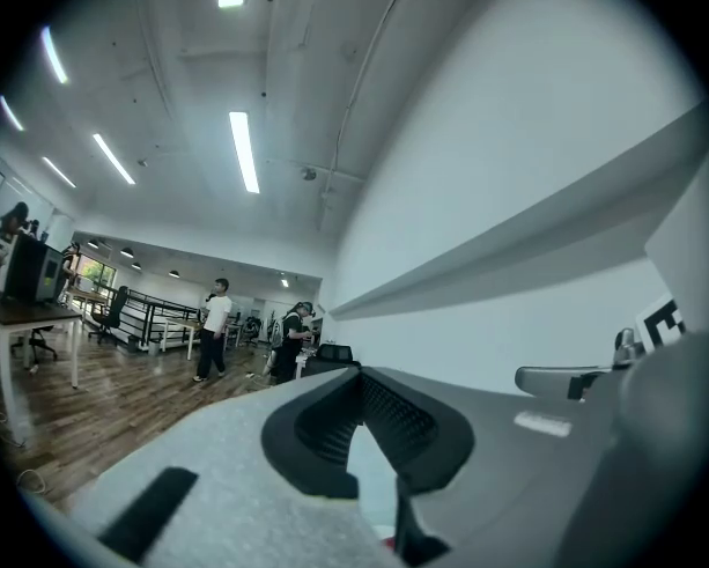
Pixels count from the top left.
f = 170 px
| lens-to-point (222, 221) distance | 3.00m. |
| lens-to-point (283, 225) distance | 3.39m. |
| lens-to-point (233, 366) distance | 3.13m. |
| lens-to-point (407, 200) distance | 0.95m. |
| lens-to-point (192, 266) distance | 4.52m. |
